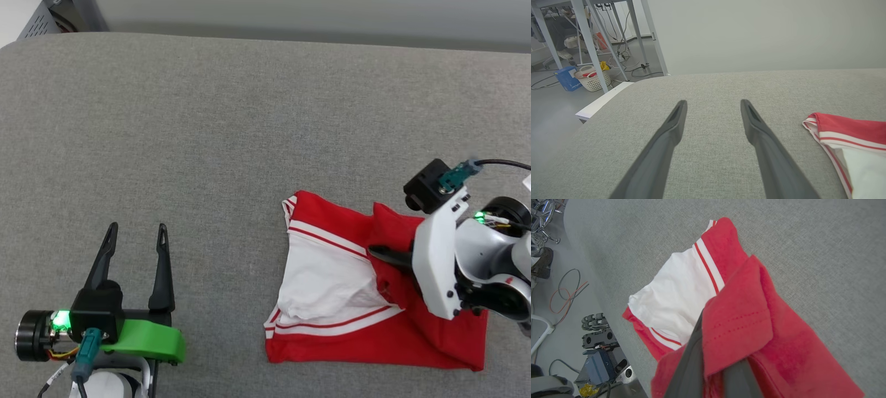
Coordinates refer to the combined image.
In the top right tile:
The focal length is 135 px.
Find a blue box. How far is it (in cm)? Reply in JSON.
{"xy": [566, 80], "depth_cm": 124.3}
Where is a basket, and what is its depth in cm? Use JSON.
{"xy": [590, 81], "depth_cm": 117.5}
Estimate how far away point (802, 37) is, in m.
0.535
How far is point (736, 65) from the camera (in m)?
0.657
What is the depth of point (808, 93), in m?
0.288
